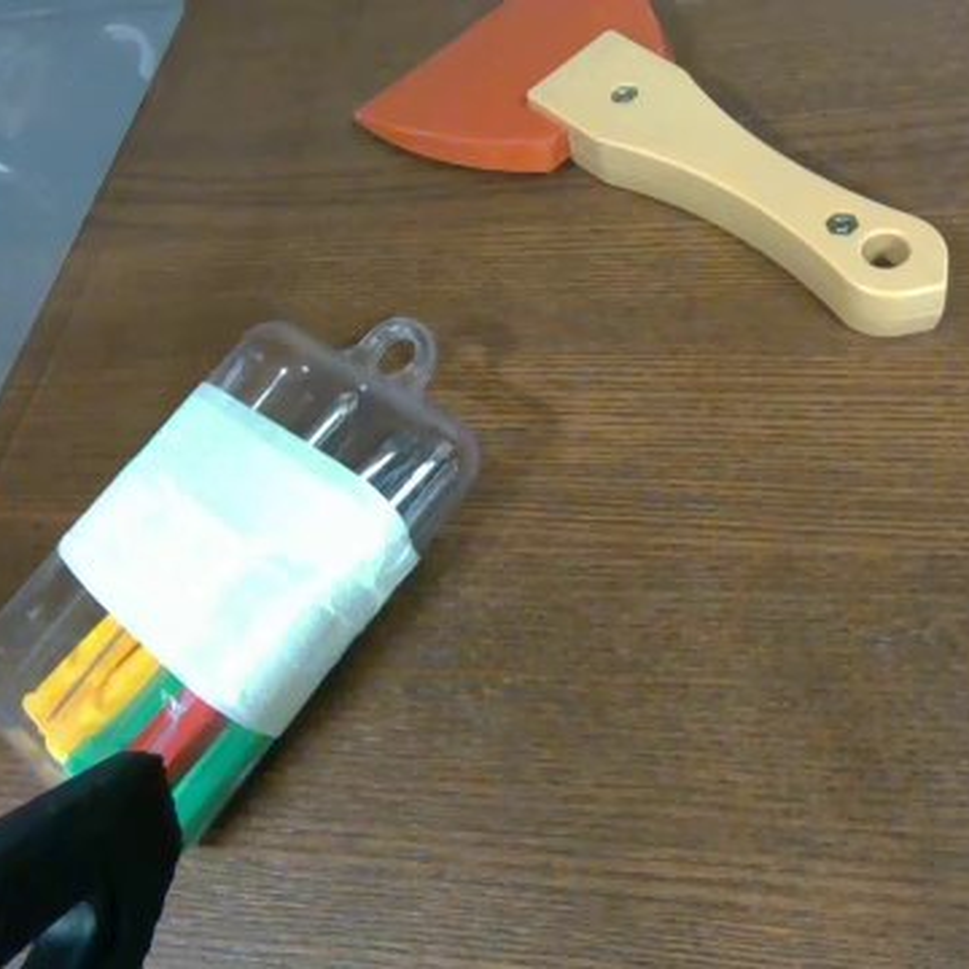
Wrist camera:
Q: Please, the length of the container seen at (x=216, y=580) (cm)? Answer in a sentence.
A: I'd say 12.5 cm.
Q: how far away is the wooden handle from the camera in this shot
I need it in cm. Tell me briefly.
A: 22.8 cm from the camera.
